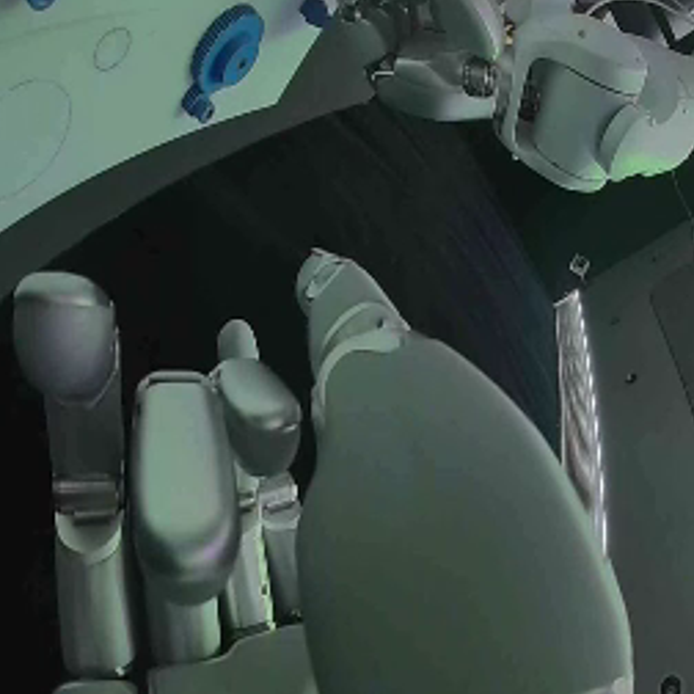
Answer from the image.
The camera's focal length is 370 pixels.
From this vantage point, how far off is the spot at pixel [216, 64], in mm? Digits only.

231

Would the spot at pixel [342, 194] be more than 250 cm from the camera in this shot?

no

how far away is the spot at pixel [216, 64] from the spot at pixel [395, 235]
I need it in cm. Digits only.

125.5

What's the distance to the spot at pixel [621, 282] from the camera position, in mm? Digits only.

2148

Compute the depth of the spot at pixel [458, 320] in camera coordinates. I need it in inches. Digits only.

62.3

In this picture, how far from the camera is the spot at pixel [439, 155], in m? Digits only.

2.010

